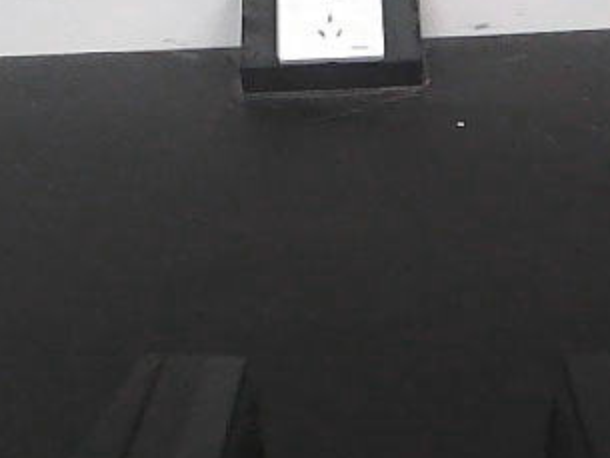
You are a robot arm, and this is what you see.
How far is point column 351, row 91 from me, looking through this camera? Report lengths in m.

approx. 0.782 m

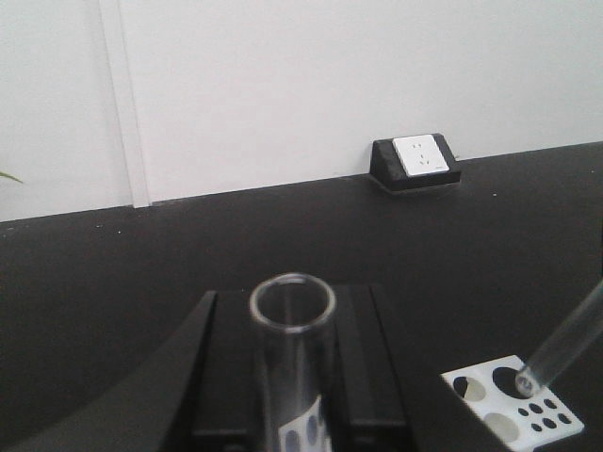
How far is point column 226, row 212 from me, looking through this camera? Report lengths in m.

approx. 0.763 m

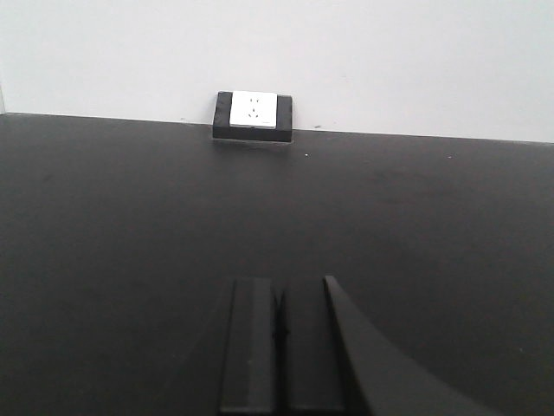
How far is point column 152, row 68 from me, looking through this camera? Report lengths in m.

approx. 0.818 m

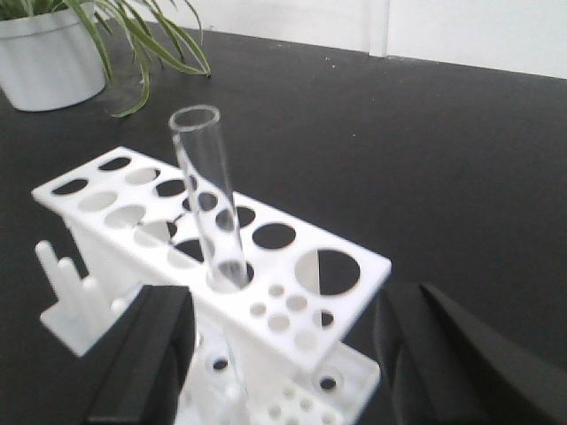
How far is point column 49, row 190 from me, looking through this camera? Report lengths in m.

approx. 0.290 m

